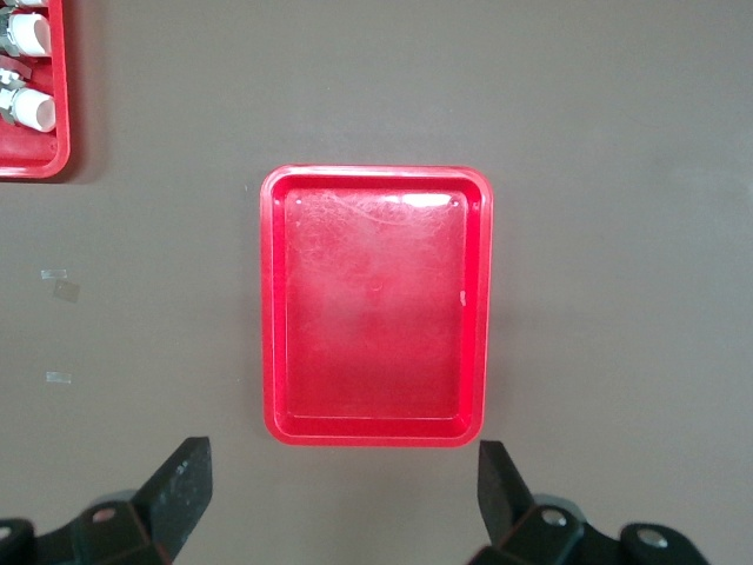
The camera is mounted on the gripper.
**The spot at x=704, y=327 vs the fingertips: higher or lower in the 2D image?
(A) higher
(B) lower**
A

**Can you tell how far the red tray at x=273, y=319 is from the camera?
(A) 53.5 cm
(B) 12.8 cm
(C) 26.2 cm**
A

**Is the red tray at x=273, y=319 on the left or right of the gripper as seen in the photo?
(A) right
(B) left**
B

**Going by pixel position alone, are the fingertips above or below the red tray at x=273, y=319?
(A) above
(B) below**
B

